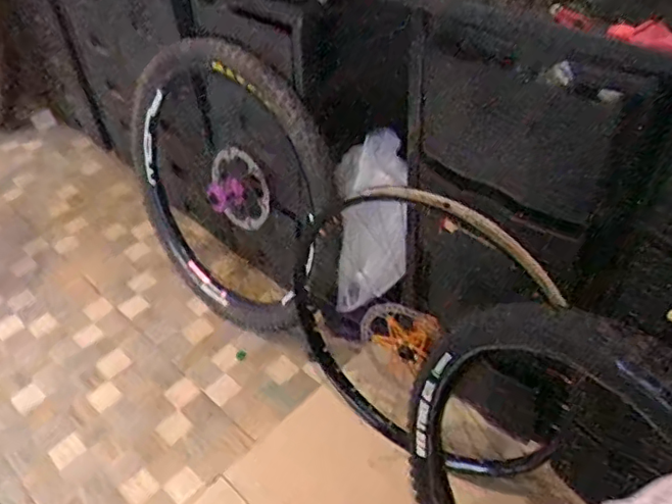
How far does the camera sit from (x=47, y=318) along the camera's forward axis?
1.633m

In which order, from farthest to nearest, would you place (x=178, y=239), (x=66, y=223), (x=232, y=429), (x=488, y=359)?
(x=66, y=223), (x=178, y=239), (x=232, y=429), (x=488, y=359)

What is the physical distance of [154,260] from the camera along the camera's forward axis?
1.776m

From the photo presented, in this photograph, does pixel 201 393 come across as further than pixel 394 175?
Yes

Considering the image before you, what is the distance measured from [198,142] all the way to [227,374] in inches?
22.89

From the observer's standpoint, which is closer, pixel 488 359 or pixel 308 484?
pixel 488 359

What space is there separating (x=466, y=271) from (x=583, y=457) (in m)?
0.394

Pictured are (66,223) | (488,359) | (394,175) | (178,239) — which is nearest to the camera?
(488,359)

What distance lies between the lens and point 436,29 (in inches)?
36.02

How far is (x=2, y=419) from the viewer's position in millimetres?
1403

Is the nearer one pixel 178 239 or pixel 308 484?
pixel 308 484

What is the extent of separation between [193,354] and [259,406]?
233mm

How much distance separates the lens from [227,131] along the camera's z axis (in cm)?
137.2

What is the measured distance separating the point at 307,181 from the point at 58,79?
1418 millimetres

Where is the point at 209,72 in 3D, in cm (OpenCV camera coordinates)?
(-26.8, -38.2, 126.3)

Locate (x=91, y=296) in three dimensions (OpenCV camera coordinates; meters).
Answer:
(-0.695, 0.126, 1.685)

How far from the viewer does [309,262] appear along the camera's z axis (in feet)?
4.221

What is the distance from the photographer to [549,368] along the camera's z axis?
986mm

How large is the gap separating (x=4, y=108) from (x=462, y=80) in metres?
2.127

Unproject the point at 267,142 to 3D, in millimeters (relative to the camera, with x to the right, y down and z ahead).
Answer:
(-150, -239, 1291)

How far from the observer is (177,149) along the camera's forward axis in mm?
1542

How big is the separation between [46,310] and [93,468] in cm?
55.5

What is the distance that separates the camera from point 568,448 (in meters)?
1.051
